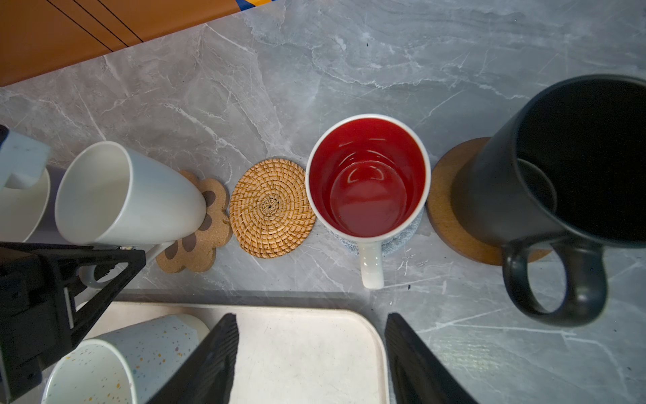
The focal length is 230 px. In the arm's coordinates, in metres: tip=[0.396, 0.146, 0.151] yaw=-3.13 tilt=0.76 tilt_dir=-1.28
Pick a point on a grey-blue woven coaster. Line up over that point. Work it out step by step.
Grey-blue woven coaster: at (391, 247)
Spot straight below the gripper: (349, 285)
Offset right in the picture ~ 0.042 m
Offset up in the picture ~ 0.034 m
Picture right, in the arm's axes = (cos(yaw), sin(yaw)) = (cos(-3.13), sin(-3.13)) = (-1.000, -0.012)
Picture up, in the arm's axes = (-sin(yaw), cos(yaw)) = (0.012, -1.000)
Move = offset right * picture right + offset up * picture up = 0.042 * (-1.000, -0.012) + 0.034 * (0.012, -1.000) = (-0.042, -0.035) m
Goal = tip + move = (0.396, 0.146) + (-0.042, -0.035) = (0.354, 0.111) m
Distance to move = sqrt((-0.042)**2 + (-0.035)**2) = 0.055 m
Lined up before the move (within 0.02 m)? 0.055 >= 0.02, so no
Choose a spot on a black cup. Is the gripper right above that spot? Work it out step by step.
Black cup: at (552, 184)
Spot straight below the gripper: (349, 285)
Offset right in the picture ~ 0.171 m
Offset up in the picture ~ 0.077 m
Picture right, in the arm's axes = (cos(yaw), sin(yaw)) = (cos(-3.13), sin(-3.13)) = (-1.000, -0.012)
Picture up, in the arm's axes = (-sin(yaw), cos(yaw)) = (0.012, -1.000)
Move = offset right * picture right + offset up * picture up = 0.171 * (-1.000, -0.012) + 0.077 * (0.012, -1.000) = (-0.170, -0.079) m
Goal = tip + move = (0.396, 0.146) + (-0.170, -0.079) = (0.226, 0.067) m
Distance to move = sqrt((-0.170)**2 + (-0.079)**2) = 0.187 m
Lined up (within 0.02 m)? 0.187 >= 0.02, so no
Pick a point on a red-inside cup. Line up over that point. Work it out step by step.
Red-inside cup: at (368, 167)
Spot straight below the gripper: (349, 285)
Offset right in the picture ~ 0.027 m
Offset up in the picture ~ 0.105 m
Picture right, in the arm's axes = (cos(yaw), sin(yaw)) = (cos(-3.13), sin(-3.13)) = (-1.000, -0.012)
Picture up, in the arm's axes = (-sin(yaw), cos(yaw)) = (0.012, -1.000)
Move = offset right * picture right + offset up * picture up = 0.027 * (-1.000, -0.012) + 0.105 * (0.012, -1.000) = (-0.026, -0.105) m
Goal = tip + move = (0.396, 0.146) + (-0.026, -0.105) = (0.370, 0.041) m
Distance to move = sqrt((-0.026)**2 + (-0.105)**2) = 0.108 m
Lined up before the move (within 0.02 m)? 0.108 >= 0.02, so no
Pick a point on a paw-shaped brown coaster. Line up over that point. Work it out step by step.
Paw-shaped brown coaster: at (191, 251)
Spot straight below the gripper: (349, 285)
Offset right in the picture ~ -0.183 m
Offset up in the picture ~ 0.033 m
Picture right, in the arm's axes = (cos(yaw), sin(yaw)) = (cos(-3.13), sin(-3.13)) = (-1.000, -0.012)
Picture up, in the arm's axes = (-sin(yaw), cos(yaw)) = (0.012, -1.000)
Move = offset right * picture right + offset up * picture up = -0.183 * (-1.000, -0.012) + 0.033 * (0.012, -1.000) = (0.183, -0.031) m
Goal = tip + move = (0.396, 0.146) + (0.183, -0.031) = (0.579, 0.115) m
Distance to move = sqrt(0.183**2 + (-0.031)**2) = 0.186 m
Lined up before the move (within 0.02 m)? 0.186 >= 0.02, so no
